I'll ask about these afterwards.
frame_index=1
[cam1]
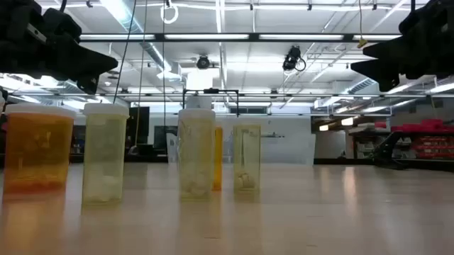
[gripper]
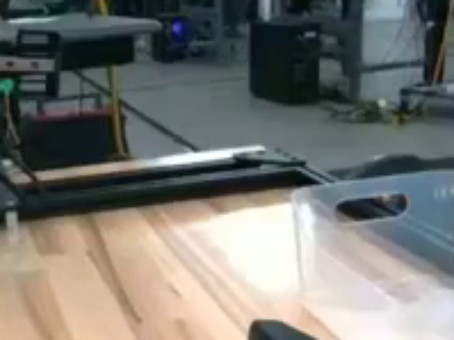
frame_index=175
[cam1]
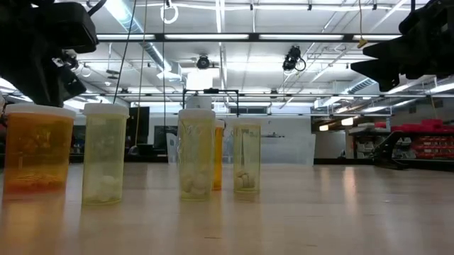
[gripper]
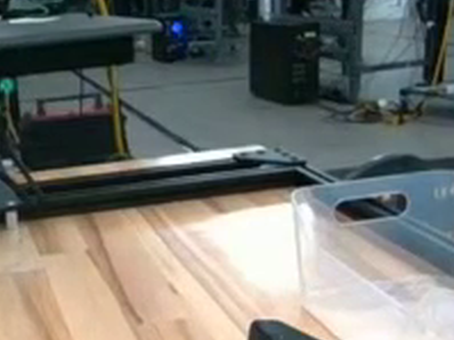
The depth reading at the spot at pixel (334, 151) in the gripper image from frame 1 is 3.86 m.
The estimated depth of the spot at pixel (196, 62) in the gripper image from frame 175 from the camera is 5.45 m.
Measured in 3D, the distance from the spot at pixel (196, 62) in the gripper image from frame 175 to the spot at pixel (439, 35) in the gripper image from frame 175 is 1.56 m.
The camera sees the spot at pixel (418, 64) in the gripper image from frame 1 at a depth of 4.86 m.
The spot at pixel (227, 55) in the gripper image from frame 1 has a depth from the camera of 5.42 m.
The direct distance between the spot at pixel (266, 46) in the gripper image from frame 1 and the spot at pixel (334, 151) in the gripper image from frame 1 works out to 1.22 m.
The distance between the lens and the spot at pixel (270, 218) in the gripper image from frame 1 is 0.75 m.
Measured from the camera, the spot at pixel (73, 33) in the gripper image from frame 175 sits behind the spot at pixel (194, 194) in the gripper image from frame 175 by 0.46 m.
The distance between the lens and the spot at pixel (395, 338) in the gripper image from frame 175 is 0.51 m.
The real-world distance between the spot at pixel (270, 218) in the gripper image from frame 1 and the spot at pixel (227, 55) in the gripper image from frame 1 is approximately 4.74 m.
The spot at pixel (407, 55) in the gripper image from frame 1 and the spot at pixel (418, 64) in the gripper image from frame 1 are 0.09 m apart.
